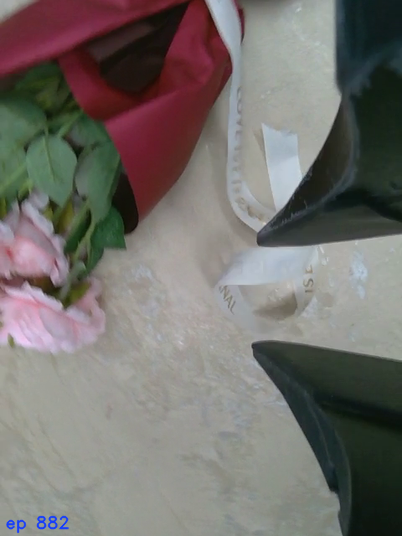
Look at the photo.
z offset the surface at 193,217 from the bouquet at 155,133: 0.10 m
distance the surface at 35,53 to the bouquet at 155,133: 0.07 m
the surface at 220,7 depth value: 0.21 m
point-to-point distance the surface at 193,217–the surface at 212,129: 0.07 m
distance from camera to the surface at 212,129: 0.28 m
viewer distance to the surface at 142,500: 0.35 m
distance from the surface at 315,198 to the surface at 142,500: 0.37 m
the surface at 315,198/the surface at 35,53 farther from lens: the surface at 35,53
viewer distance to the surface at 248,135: 0.28 m
